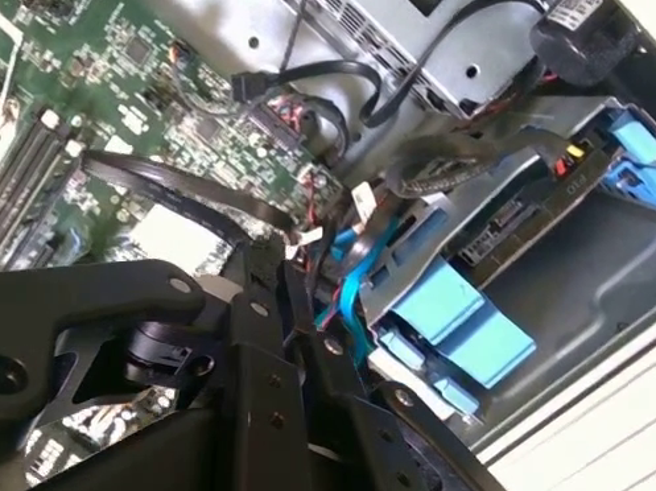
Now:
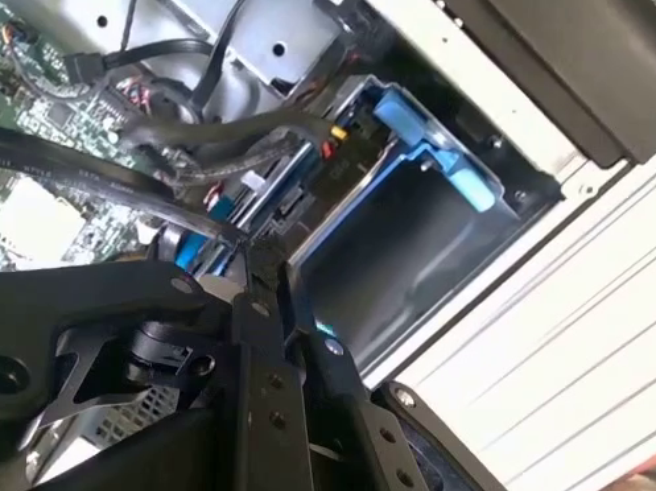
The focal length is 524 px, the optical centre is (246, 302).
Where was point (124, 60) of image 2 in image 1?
[283, 79]
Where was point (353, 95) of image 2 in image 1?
[591, 116]
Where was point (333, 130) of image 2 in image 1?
[569, 147]
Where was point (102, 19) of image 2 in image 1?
[254, 40]
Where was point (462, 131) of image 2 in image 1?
out of view
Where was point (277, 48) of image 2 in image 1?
[471, 70]
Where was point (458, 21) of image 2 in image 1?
out of view
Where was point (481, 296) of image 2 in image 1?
out of view
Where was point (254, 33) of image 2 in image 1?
[451, 56]
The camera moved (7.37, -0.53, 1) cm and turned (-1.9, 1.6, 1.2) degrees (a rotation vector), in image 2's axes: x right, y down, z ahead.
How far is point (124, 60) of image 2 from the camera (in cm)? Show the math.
Match in image 1: (283, 79)
Lens distortion: small
With the camera's turn undone = (283, 79) rotated by (1.9, -1.6, -1.2) degrees = (264, 58)
Shift in x = 264 − 124 = 140 px
Pixels from centre = 264 − 246 = 18 px
Depth = (focal length × move right − pixels from centre × move ahead) ÷ shift = (524 × 7.37 − 18 × 1) ÷ 140 = (3861.88 − 18) ÷ 140 = 3843.88 ÷ 140 = 27.5 cm
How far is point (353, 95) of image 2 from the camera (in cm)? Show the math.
Match in image 1: (591, 116)
Lens distortion: small
With the camera's turn undone = (591, 116) rotated by (1.9, -1.6, -1.2) degrees = (570, 93)
Shift in x = 570 − 353 = 217 px
Pixels from centre = 570 − 246 = 324 px
Depth = (focal length × move right − pixels from centre × move ahead) ÷ shift = (524 × 7.37 − 324 × 1) ÷ 217 = (3861.88 − 324) ÷ 217 = 3537.88 ÷ 217 = 16.3 cm
